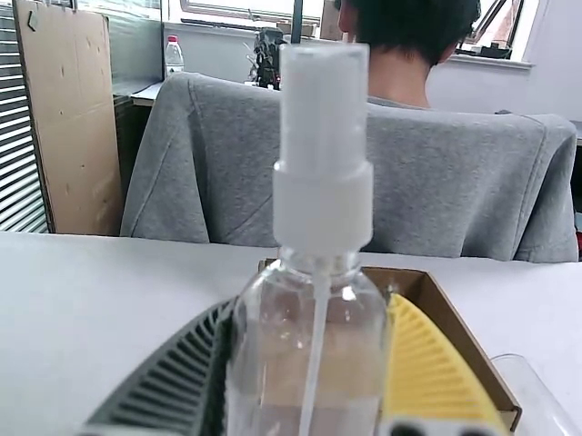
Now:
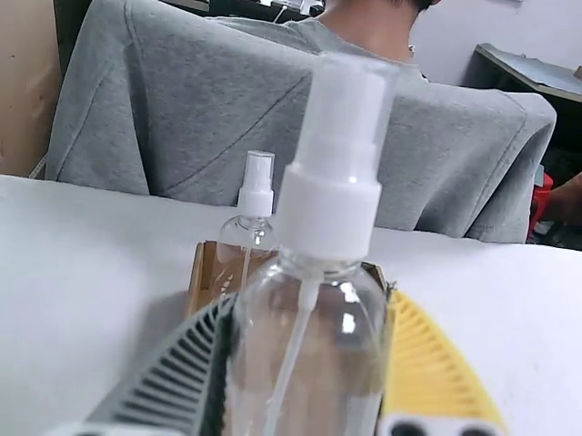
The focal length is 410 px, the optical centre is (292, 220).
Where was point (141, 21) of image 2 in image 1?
[201, 91]
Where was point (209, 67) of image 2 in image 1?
[257, 121]
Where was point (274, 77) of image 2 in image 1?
hidden
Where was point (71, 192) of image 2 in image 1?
[145, 238]
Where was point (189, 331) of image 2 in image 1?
on the gripper
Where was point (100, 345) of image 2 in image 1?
hidden
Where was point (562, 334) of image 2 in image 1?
out of view
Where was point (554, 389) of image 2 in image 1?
out of view
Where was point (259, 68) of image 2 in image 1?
hidden
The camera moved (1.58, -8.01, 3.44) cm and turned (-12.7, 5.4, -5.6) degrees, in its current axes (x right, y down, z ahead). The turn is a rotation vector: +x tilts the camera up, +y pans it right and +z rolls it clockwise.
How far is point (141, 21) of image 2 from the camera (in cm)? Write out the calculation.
In image 1: (201, 91)
Lens distortion: small
Corrected for the turn = (201, 91) rotated by (12.7, -5.4, 5.6) degrees = (167, -35)
Parallax in y = -35 − 21 = -56 px
Pixels from centre = -35 − 220 = -255 px
Depth = (focal length × move down − pixels from centre × move ahead) / parallax = (410 × (-8.01) − (-255) × 3.44) / (-56) = (-3284.1 − (-877.2)) / (-56) = -2406.9 / (-56) = 43.0 cm
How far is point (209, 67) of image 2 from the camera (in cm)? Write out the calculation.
In image 1: (257, 121)
Lens distortion: small
Corrected for the turn = (257, 121) rotated by (12.7, -5.4, 5.6) degrees = (228, 10)
Parallax in y = 10 − 67 = -57 px
Pixels from centre = 10 − 220 = -210 px
Depth = (focal length × move down − pixels from centre × move ahead) / parallax = (410 × (-8.01) − (-210) × 3.44) / (-57) = (-3284.1 − (-722.4)) / (-57) = -2561.7 / (-57) = 44.9 cm
